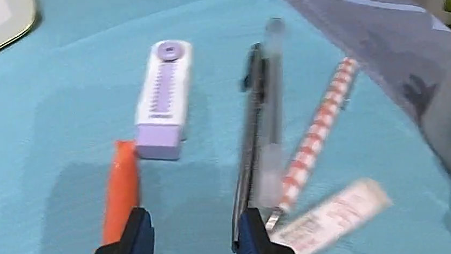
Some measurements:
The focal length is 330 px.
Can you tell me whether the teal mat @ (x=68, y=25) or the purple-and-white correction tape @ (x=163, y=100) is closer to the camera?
Pretty sure it's the purple-and-white correction tape.
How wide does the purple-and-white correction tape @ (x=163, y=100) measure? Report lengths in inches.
Maybe 1.0 in.
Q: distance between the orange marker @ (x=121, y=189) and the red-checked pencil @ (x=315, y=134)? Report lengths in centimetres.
9.5 cm or so.
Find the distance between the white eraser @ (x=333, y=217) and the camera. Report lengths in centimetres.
The depth is 13.5 cm.
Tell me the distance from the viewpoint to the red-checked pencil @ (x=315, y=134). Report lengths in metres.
I'd estimate 0.156 m.
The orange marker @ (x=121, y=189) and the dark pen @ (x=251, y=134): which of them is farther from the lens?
That would be the dark pen.
